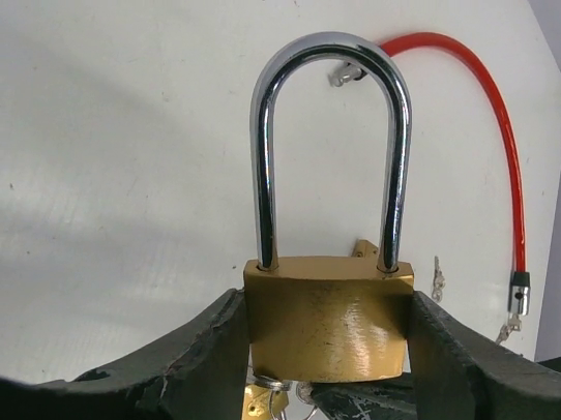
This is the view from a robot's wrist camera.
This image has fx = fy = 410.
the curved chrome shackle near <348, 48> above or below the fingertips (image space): above
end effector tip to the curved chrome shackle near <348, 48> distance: 84 mm
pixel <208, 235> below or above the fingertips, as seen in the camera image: above
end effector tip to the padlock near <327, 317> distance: 14 mm
